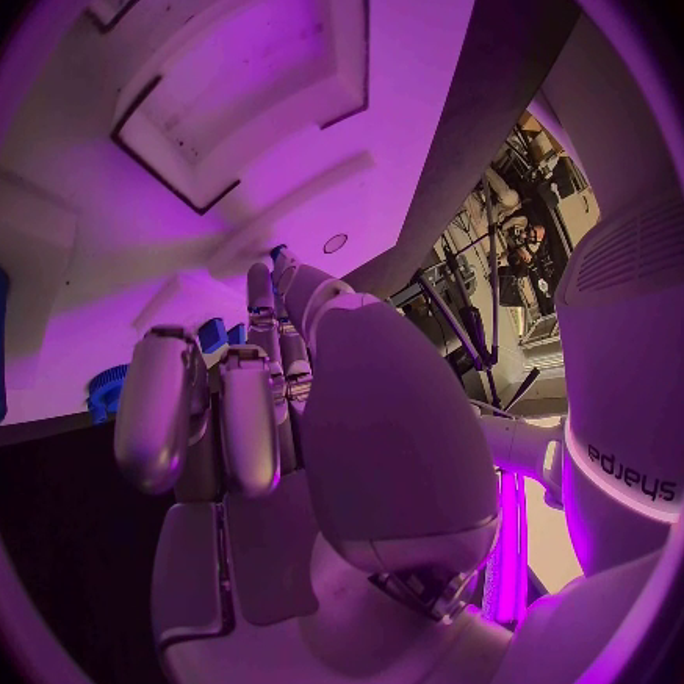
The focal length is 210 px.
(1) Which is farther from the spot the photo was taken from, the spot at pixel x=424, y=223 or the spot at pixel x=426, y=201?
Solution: The spot at pixel x=424, y=223.
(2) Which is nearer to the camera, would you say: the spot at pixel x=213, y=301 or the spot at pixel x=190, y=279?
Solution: The spot at pixel x=190, y=279.
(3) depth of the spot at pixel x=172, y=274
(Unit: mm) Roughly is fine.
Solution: 93 millimeters.
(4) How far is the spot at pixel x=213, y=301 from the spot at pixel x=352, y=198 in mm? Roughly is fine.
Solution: 115 millimeters.
